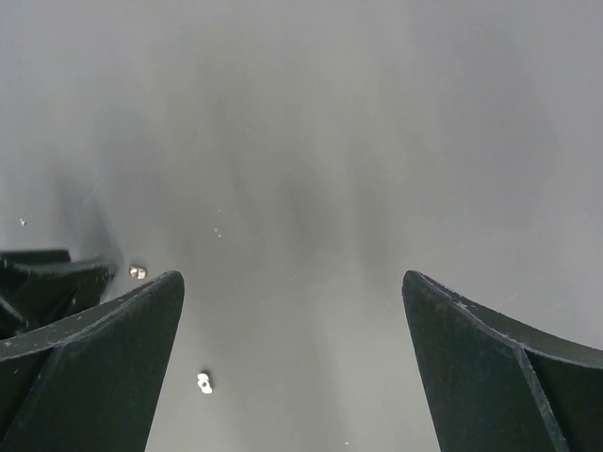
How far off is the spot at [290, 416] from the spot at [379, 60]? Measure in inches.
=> About 10.3 in.
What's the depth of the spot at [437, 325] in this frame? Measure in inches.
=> Approximately 4.4 in.
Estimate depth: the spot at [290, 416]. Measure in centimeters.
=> Approximately 27.2 cm.
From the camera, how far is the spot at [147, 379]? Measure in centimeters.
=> 11.3 cm, roughly.
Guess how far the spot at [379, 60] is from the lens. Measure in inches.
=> I'd say 9.8 in.
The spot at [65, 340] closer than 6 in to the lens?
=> Yes.
